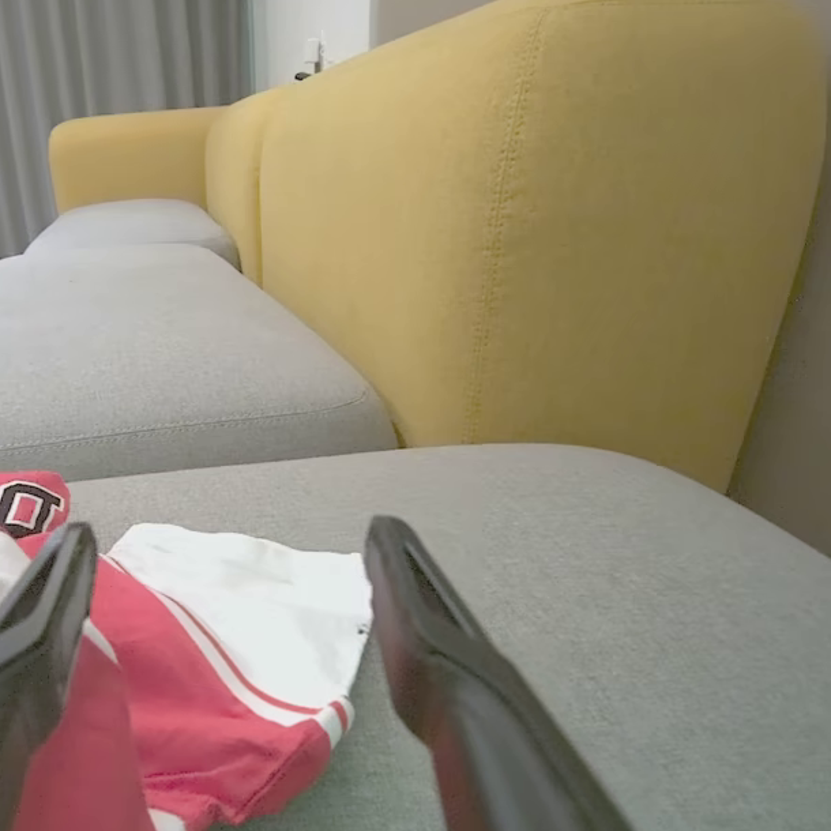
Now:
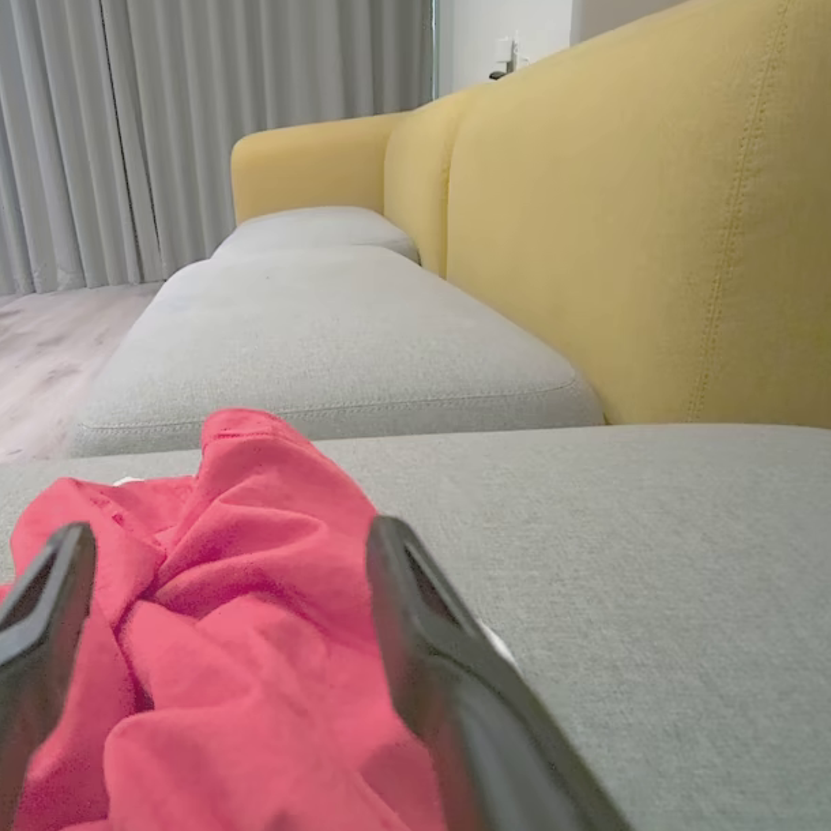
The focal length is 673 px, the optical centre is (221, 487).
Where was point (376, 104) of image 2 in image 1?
[197, 94]
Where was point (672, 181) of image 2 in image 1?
[441, 200]
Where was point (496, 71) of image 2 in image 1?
[302, 71]
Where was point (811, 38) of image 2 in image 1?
[559, 63]
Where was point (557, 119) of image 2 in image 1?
[345, 128]
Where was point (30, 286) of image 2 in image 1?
out of view
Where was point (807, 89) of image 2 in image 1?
[556, 114]
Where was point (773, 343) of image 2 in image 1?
[535, 361]
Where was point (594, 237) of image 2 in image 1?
[380, 250]
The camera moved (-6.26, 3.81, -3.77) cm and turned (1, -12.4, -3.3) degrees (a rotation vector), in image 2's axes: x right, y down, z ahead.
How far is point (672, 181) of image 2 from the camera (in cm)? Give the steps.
Same point in image 1: (441, 200)
Lens distortion: too large to triangulate
Depth ≈ 57.4 cm
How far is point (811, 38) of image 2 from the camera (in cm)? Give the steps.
Same point in image 1: (559, 63)
Lens distortion: too large to triangulate
Depth ≈ 46.8 cm
